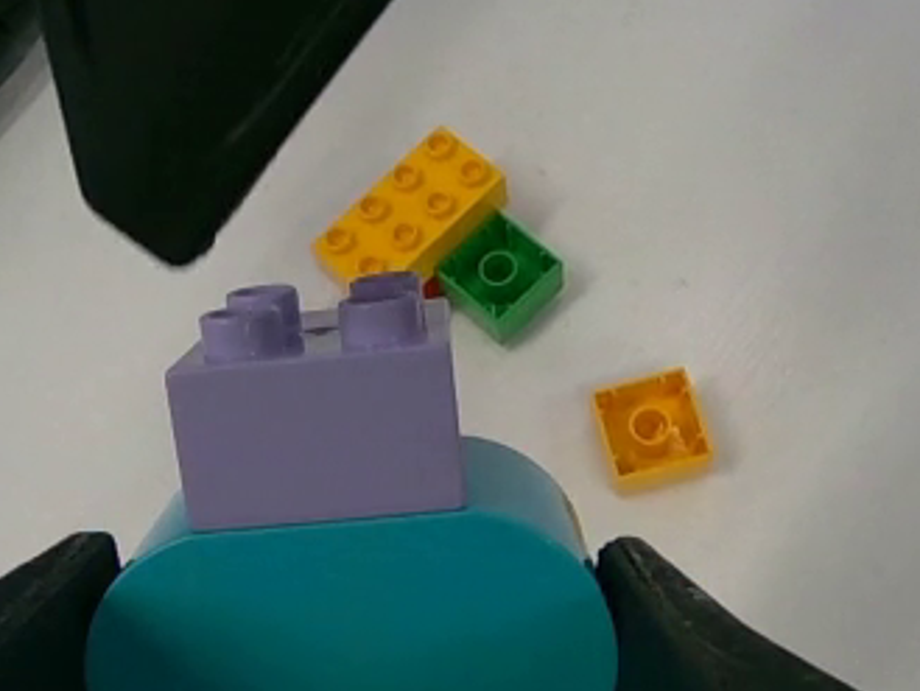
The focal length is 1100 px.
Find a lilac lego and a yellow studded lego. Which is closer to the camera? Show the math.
Lilac lego: at (317, 415), depth ≈ 11.8 cm
Yellow studded lego: at (423, 211), depth ≈ 36.7 cm
Compare the depths: 11.8 < 36.7
Answer: lilac lego
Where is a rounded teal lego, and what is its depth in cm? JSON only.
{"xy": [404, 661], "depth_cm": 12.4}
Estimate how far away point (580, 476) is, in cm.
36.6
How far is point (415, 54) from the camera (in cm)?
43.4
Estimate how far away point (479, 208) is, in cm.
36.9
